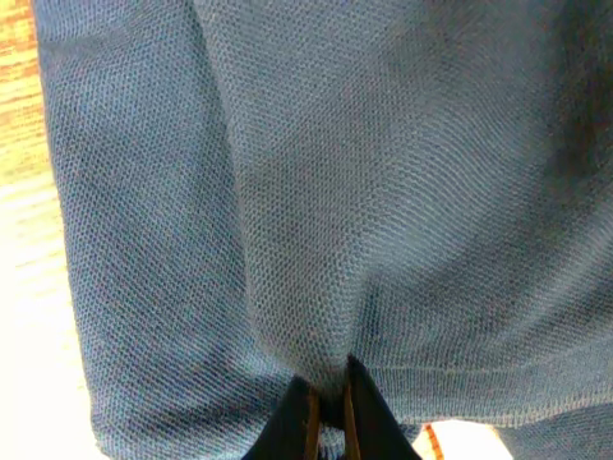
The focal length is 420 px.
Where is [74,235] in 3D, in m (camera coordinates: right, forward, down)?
(-0.054, 0.101, 0.001)

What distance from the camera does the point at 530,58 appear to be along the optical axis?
98 millimetres

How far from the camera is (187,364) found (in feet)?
0.337

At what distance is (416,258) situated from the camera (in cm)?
9.6

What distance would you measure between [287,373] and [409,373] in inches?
1.18

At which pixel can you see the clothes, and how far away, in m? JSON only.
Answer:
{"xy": [419, 192], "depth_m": 0.095}

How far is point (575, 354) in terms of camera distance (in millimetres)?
101

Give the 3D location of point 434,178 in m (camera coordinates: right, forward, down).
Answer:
(0.030, 0.096, -0.012)

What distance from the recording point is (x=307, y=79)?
0.091m

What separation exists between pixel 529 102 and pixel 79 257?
0.381 ft

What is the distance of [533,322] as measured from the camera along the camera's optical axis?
0.098 m

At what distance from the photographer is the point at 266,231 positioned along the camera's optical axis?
3.62 inches

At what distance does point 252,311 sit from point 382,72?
62mm

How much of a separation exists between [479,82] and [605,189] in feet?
0.131

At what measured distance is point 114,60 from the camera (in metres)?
0.096
